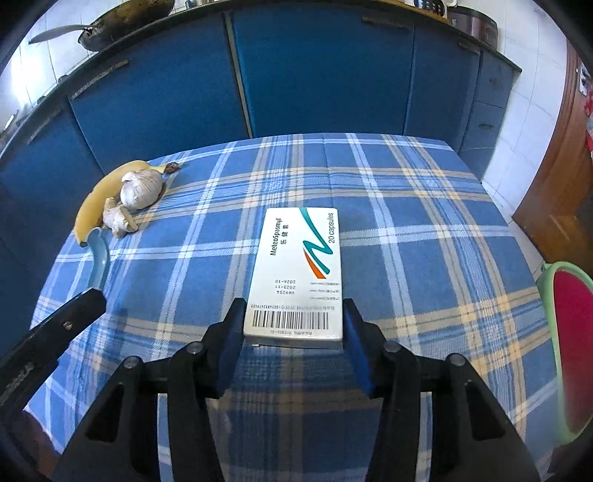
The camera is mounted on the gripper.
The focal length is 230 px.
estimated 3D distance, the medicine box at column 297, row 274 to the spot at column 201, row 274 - 2.9 in
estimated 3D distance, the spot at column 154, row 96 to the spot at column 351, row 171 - 16.8 in
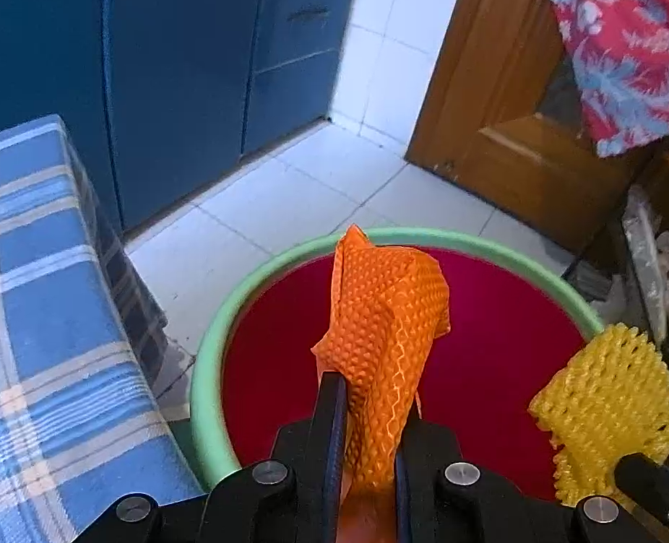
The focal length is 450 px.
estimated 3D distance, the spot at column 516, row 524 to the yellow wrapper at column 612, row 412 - 4.8 in
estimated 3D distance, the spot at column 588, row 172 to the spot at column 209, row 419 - 44.6 in
